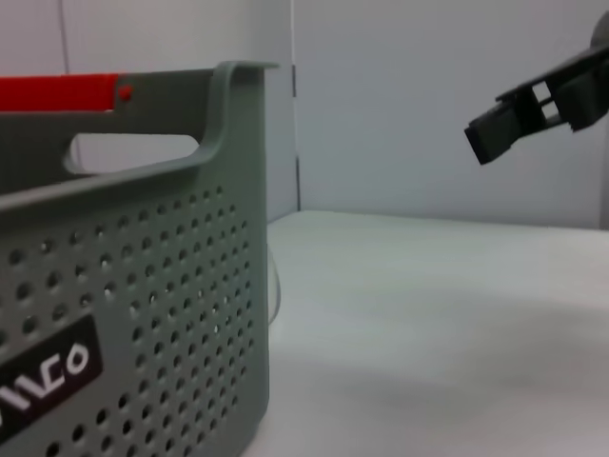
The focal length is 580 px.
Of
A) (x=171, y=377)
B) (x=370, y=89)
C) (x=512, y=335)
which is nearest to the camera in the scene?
(x=171, y=377)

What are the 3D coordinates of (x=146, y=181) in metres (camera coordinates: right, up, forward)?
(-0.053, 0.018, 0.203)

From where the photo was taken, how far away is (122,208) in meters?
0.196

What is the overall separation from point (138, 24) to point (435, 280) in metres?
0.365

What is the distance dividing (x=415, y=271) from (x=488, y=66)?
1.010 ft

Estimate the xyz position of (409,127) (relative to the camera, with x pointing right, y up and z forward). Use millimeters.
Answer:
(148, 140, 773)

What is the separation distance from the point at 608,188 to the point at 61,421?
69.7 centimetres

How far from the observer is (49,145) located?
0.390 metres

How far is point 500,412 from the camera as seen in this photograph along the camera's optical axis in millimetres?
330

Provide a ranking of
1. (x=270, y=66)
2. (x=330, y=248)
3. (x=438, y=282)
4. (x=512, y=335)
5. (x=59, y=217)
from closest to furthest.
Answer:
1. (x=59, y=217)
2. (x=270, y=66)
3. (x=512, y=335)
4. (x=438, y=282)
5. (x=330, y=248)

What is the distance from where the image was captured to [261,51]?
28.99 inches

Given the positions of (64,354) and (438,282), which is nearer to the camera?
(64,354)

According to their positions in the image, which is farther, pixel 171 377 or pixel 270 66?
pixel 270 66

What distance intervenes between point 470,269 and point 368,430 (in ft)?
0.952

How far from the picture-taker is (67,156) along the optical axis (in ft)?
1.293

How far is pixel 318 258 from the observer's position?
24.49 inches

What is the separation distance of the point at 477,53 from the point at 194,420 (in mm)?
617

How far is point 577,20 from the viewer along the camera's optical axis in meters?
0.666

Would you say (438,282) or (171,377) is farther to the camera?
(438,282)

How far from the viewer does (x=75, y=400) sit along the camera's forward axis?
0.605ft

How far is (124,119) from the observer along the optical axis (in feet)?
1.195

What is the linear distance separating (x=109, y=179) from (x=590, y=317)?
0.398m

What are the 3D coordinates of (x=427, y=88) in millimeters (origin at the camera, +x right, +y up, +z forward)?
(166, 186, 751)
